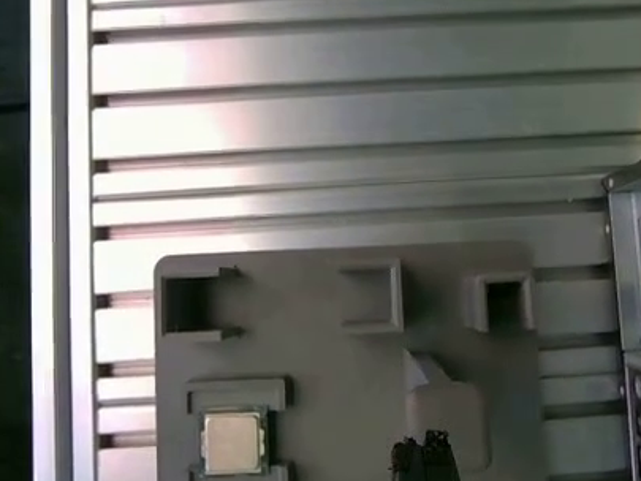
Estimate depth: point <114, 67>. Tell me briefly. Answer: Maybe 15.4 inches.
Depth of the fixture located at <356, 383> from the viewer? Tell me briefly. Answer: Approximately 14.1 inches.
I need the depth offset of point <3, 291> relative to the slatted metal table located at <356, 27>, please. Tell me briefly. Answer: Point <3, 291> is 35.4 inches farther back.
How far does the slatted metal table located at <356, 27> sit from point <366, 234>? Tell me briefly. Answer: Approximately 5.0 inches.
